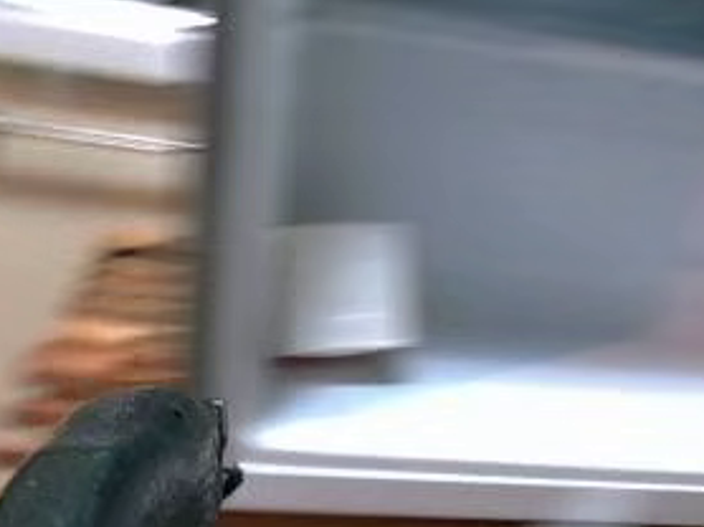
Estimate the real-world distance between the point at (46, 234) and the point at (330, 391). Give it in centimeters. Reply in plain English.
Measured in 3D, the distance from the point at (46, 234) to the point at (330, 391) is 43.8 cm.

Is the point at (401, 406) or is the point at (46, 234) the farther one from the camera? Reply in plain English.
Comparing the point at (46, 234) and the point at (401, 406), the more distant object is the point at (46, 234).

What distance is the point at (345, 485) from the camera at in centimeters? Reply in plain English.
The point at (345, 485) lies at roughly 48.6 cm from the camera.

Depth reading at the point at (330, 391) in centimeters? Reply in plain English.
In this image, the depth of the point at (330, 391) is roughly 54.5 cm.

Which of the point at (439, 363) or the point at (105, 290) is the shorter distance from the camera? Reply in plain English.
In this photo, of the point at (439, 363) and the point at (105, 290), the one closer to the camera is the point at (439, 363).

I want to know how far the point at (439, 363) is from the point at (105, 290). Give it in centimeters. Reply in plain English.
Straight-line distance, the point at (439, 363) to the point at (105, 290): 31.4 cm.

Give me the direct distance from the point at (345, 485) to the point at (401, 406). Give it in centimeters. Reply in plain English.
Going straight from the point at (345, 485) to the point at (401, 406) covers 6.6 cm.

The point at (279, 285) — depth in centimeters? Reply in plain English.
The image puts the point at (279, 285) at a depth of 53.9 cm.

